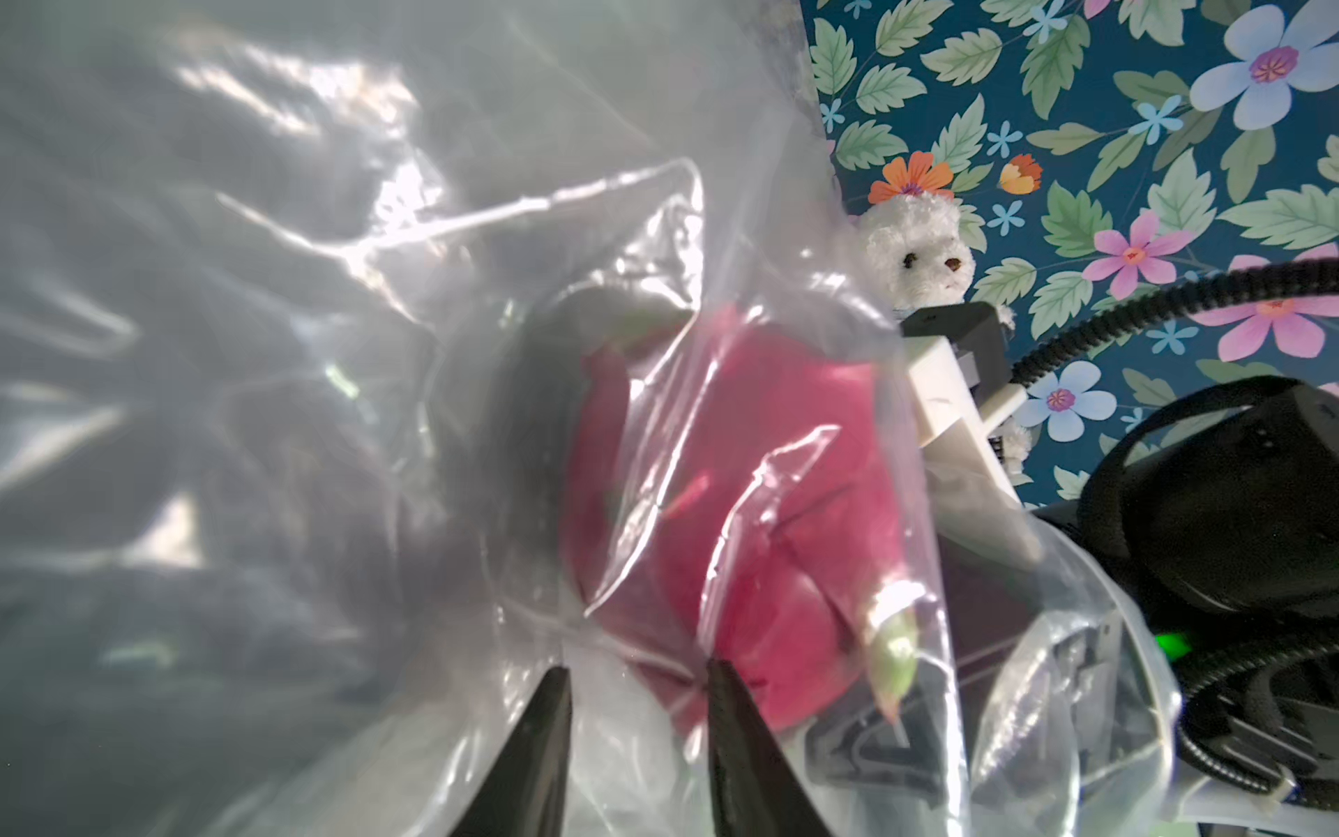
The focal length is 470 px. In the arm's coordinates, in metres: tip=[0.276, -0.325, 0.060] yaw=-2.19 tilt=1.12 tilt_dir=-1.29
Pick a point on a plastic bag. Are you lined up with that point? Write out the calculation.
Plastic bag: pixel (1053, 640)
Spot straight below the gripper: (495, 661)
Error right in the image ≈ 0.080 m
Error up in the image ≈ 0.005 m
Image right, in the arm's axes = (cos(yaw), sin(yaw)) = (cos(-2.19), sin(-2.19)) = (-0.580, -0.814)
Image up, in the arm's axes = (-sin(yaw), cos(yaw)) = (0.814, -0.580)
Move = error right * image right + error up * image up = 0.080 * (-0.580, -0.814) + 0.005 * (0.814, -0.580) = (-0.042, -0.068) m
New position = tip + move = (0.276, -0.325) + (-0.042, -0.068) = (0.234, -0.393) m
Length of the move = sqrt((-0.042)^2 + (-0.068)^2) = 0.080 m
Lined up (within 0.02 m)? 0.080 >= 0.02, so no
